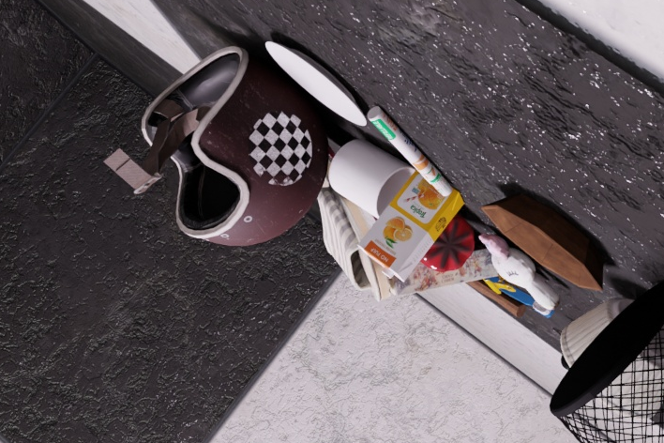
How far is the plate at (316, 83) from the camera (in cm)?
91.7
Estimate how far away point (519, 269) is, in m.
1.014
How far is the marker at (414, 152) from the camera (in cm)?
90.7
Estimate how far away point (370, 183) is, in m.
1.017
